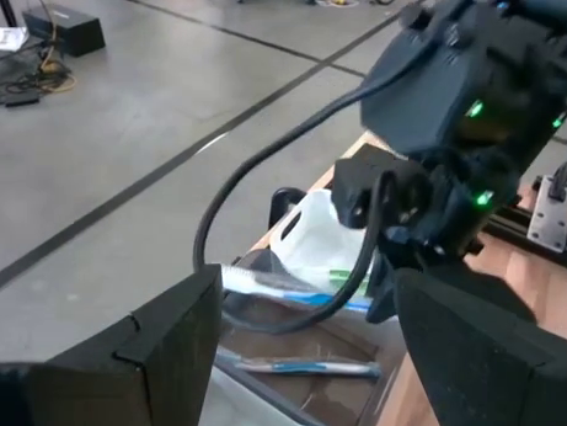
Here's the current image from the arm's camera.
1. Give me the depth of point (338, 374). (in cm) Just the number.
44.4
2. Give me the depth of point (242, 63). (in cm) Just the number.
290.2
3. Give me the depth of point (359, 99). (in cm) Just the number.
22.9
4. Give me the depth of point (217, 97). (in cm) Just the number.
251.5
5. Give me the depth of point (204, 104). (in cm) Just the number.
245.4
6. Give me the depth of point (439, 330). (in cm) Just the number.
8.4
